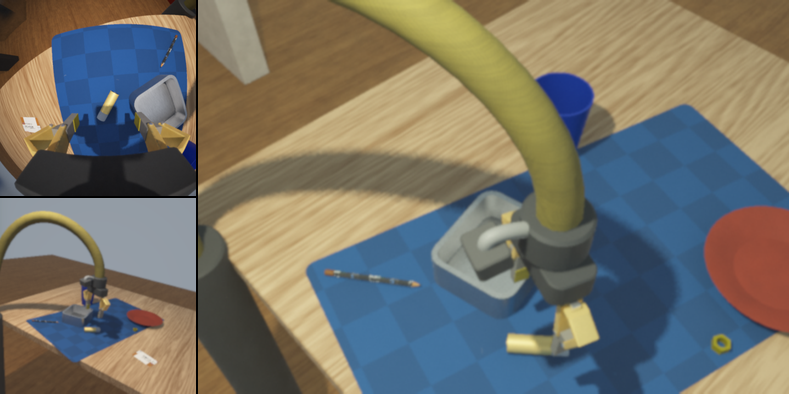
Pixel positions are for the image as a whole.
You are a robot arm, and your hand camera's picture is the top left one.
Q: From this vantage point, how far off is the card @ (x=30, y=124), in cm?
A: Roughly 26.5 cm
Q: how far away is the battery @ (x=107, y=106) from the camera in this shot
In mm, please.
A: Roughly 212 mm
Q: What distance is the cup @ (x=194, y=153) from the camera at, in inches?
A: Roughly 5.9 in
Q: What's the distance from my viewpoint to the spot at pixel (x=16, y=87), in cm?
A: Roughly 24.4 cm
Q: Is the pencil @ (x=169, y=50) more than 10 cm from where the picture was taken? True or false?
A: True
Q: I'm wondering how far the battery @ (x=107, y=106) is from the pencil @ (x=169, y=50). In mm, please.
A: Roughly 211 mm
